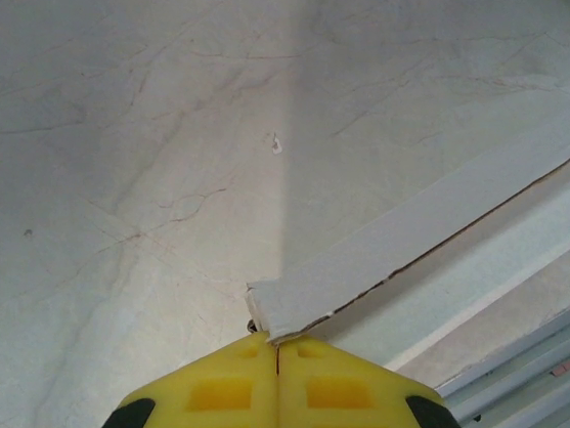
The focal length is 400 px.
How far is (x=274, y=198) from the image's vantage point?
222 millimetres

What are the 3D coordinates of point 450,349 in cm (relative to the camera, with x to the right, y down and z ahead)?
(9.5, 7.8, 23.4)

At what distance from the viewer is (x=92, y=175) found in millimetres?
207

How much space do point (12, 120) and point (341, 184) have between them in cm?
17.8

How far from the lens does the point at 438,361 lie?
0.23 meters

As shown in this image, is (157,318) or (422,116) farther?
(422,116)

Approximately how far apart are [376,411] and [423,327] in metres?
0.03

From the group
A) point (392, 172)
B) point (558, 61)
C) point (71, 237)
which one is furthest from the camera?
point (558, 61)

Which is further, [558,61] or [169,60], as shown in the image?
[558,61]

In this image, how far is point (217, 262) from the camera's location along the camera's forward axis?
0.706 ft

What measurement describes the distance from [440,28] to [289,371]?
24.3 cm

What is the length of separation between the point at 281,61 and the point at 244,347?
0.605ft

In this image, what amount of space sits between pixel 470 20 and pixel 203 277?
0.22 m

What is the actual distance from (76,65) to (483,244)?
8.38 inches

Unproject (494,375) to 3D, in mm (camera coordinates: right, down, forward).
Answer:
(124, 96, 242)

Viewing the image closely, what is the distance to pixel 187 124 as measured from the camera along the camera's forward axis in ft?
0.71

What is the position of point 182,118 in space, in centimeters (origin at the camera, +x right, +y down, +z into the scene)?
(-5.6, -5.2, 21.6)

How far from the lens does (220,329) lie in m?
0.21

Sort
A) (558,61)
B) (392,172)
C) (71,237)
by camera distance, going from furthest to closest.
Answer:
(558,61), (392,172), (71,237)

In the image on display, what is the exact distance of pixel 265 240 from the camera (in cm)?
22.0

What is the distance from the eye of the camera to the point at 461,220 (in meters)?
0.10

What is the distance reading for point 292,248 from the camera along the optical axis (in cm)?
22.2

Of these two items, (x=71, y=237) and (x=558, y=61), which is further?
(x=558, y=61)
